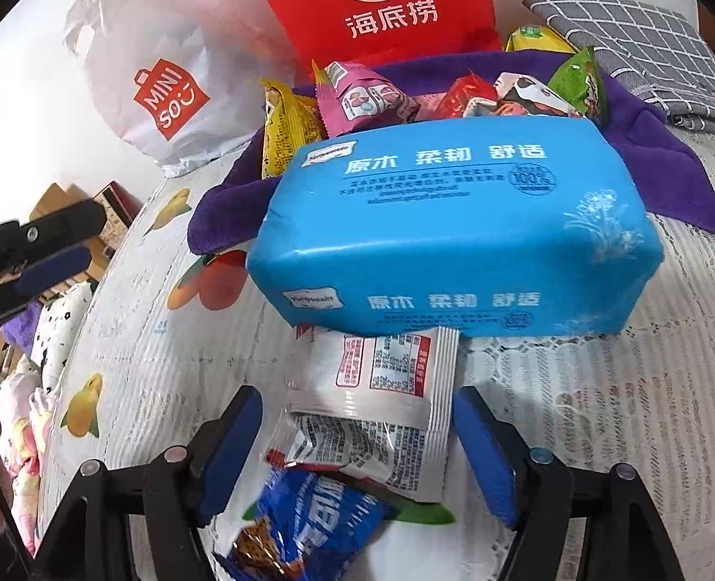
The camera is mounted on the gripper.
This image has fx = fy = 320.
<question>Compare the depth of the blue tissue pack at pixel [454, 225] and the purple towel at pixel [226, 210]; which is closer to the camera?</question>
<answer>The blue tissue pack</answer>
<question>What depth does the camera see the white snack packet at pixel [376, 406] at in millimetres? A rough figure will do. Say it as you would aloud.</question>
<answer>One hundred ten millimetres</answer>
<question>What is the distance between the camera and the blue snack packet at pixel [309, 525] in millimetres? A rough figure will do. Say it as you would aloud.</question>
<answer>Eighty-five millimetres</answer>
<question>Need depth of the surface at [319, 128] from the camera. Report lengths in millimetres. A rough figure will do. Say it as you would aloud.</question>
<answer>One hundred eighty-seven millimetres</answer>
